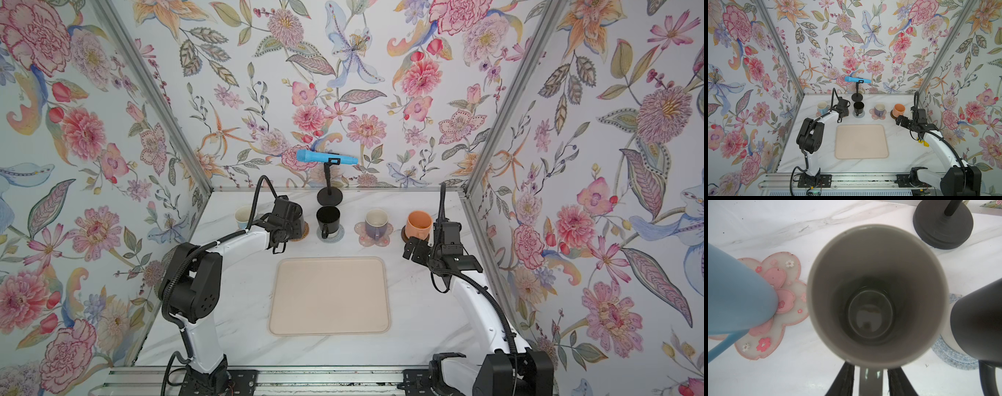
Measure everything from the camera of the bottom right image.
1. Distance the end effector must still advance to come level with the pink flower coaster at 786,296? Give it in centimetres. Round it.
10cm more.
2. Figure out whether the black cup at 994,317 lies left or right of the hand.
Easy: right.
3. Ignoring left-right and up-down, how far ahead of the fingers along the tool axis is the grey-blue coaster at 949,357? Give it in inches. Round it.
I'd say 2in.
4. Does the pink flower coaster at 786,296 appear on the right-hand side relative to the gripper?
no
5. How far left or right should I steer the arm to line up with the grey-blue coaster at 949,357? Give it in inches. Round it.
4in right to line up with the grey-blue coaster at 949,357.
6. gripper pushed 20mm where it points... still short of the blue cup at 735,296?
yes
